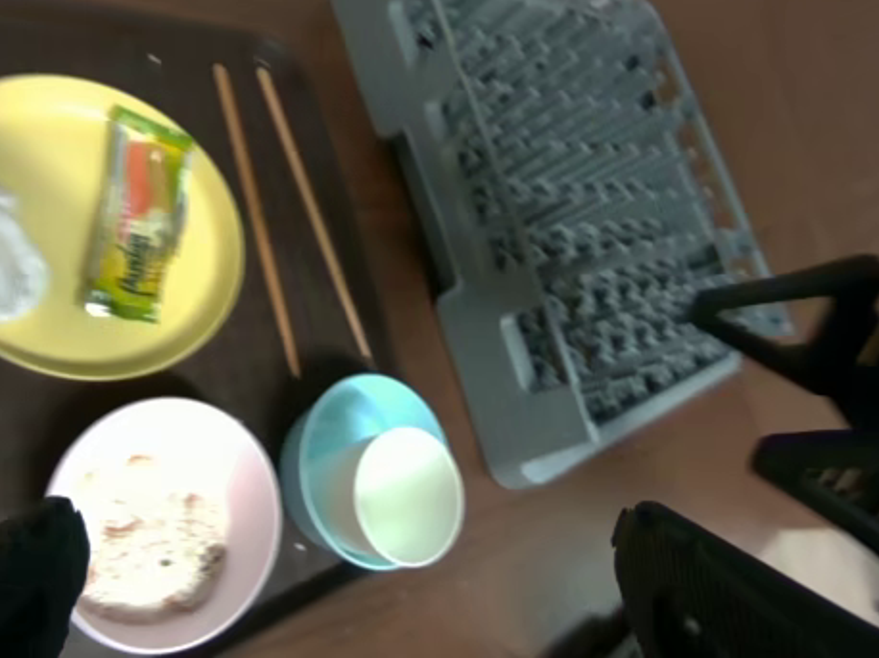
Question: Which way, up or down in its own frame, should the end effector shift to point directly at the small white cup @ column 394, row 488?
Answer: down

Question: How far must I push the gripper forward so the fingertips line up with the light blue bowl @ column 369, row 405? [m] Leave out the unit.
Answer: 0.289

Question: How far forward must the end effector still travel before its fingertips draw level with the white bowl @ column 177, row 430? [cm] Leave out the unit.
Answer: 20.8

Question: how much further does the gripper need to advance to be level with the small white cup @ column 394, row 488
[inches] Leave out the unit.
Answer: 7.9

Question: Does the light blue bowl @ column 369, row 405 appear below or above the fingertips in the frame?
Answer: above

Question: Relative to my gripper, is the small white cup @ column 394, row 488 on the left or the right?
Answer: right

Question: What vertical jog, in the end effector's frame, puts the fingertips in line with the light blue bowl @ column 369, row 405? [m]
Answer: 0.175 down

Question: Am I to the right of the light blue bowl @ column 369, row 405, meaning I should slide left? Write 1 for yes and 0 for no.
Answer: 0

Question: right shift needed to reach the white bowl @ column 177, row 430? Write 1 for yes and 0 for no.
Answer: 0

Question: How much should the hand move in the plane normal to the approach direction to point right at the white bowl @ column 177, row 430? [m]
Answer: 0.095 left, 0.136 down

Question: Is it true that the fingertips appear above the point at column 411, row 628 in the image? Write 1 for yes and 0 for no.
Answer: 1

